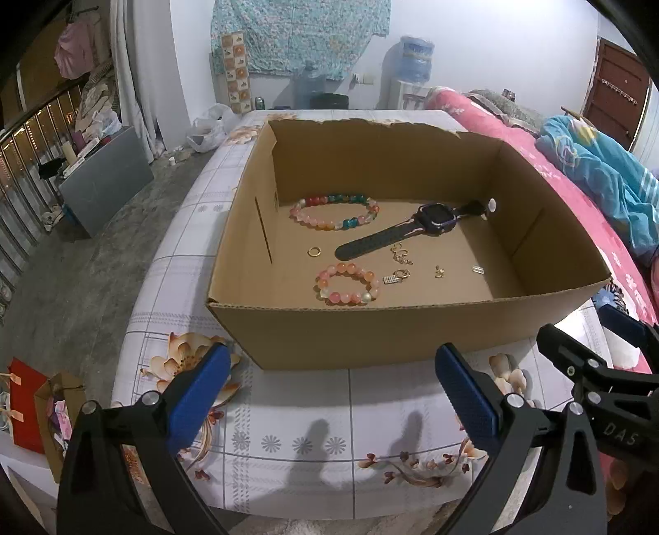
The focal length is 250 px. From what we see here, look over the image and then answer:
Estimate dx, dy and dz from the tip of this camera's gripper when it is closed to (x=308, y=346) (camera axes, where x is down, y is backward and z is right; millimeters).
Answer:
(5, -10, -12)

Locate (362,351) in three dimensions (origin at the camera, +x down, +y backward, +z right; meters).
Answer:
(0.046, -0.153, 0.021)

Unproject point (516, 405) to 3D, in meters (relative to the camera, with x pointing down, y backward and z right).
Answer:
(0.042, -0.058, 0.061)

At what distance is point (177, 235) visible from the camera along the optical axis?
27.7 centimetres

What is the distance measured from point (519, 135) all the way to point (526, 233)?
0.548 m

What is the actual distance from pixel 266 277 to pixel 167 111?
5.969 ft

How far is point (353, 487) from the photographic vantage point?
0.457 ft

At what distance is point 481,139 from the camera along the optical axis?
9.31 inches

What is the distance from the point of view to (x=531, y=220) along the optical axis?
0.703 ft

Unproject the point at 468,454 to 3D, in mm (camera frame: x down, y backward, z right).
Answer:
(145, -147, 113)

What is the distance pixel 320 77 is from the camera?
1.449m

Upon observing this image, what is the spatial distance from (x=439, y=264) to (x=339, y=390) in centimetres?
16.6

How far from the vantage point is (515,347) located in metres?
0.198

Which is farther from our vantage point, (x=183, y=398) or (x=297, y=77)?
(x=297, y=77)

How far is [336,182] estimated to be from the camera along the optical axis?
11.40 inches

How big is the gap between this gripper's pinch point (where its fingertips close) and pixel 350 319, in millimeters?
28

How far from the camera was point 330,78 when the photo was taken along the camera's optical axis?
1522mm

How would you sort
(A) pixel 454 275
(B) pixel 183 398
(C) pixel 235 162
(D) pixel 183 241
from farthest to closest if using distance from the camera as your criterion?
(C) pixel 235 162, (D) pixel 183 241, (A) pixel 454 275, (B) pixel 183 398

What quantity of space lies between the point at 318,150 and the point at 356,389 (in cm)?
24.1

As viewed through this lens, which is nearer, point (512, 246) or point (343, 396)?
point (343, 396)

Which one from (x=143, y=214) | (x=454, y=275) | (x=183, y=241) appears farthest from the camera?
(x=143, y=214)

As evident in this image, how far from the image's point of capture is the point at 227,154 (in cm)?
40.2

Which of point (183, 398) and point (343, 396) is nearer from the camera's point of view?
point (183, 398)

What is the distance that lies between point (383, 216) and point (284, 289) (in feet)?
0.489

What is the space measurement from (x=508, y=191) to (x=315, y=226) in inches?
9.83

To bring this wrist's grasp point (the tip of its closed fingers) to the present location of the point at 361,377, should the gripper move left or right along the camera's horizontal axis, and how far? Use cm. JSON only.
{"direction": "right", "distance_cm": 2.6}

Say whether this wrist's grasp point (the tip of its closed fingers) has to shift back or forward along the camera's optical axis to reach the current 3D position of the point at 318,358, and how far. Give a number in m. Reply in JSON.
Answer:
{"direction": "forward", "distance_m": 0.033}
